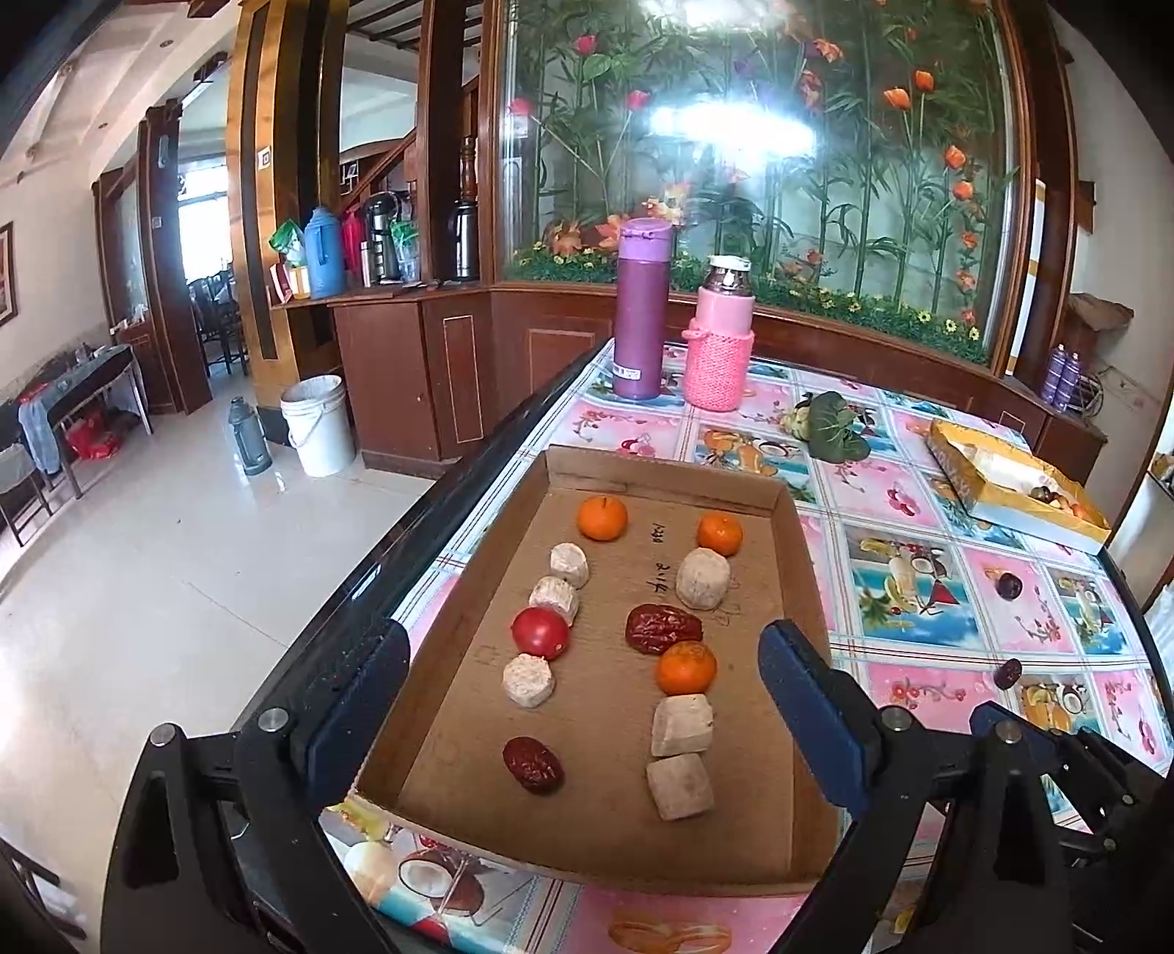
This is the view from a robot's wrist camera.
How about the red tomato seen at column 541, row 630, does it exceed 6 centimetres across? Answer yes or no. no
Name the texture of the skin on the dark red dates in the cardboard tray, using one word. Wrinkled
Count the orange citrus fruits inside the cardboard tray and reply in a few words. Three citrus fruits
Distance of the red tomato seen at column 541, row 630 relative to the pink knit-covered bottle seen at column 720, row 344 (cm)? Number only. 38.8
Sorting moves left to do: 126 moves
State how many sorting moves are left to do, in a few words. 126 moves
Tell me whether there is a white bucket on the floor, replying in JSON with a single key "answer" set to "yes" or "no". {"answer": "yes"}
